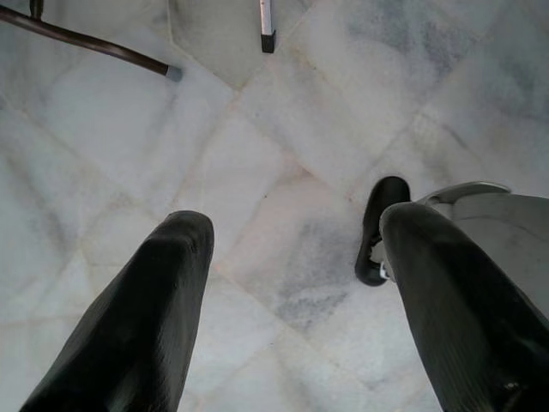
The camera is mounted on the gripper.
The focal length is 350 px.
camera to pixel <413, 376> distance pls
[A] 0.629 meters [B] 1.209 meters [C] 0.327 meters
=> [A]
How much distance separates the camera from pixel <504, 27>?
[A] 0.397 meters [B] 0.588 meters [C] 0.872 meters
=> [B]
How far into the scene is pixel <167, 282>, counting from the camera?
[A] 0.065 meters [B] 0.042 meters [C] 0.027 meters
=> [A]
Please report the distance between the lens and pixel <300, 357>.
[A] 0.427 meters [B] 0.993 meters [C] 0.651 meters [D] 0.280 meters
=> [C]
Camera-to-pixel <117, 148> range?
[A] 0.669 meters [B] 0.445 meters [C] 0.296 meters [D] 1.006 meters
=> [A]
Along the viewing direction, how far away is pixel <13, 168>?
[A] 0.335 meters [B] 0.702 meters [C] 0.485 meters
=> [B]
